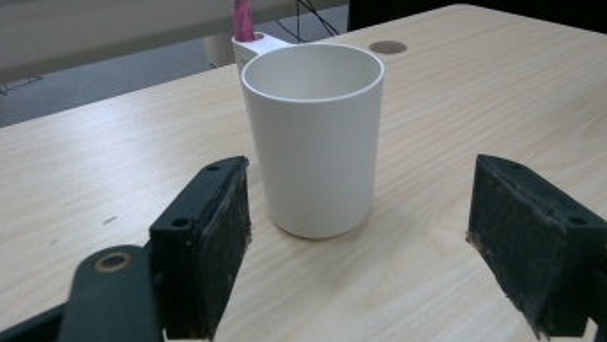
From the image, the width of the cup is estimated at 7 cm.
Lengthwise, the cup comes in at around 12 cm.
